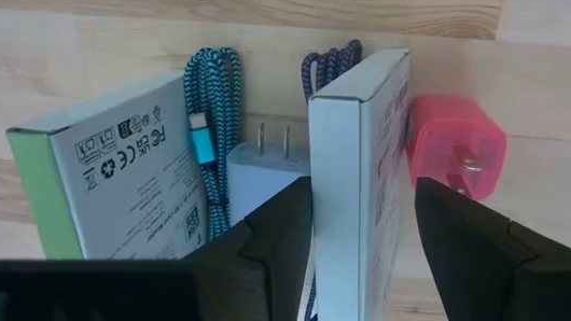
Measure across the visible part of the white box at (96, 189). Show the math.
True span ~ 7.2 cm
Opposite edges: (32, 210), (193, 158)
Apparent span = sqrt((193 - 32)**2 + (210 - 158)**2) = 169 px
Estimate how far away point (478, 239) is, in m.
0.070
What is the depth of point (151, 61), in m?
0.177
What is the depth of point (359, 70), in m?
0.120
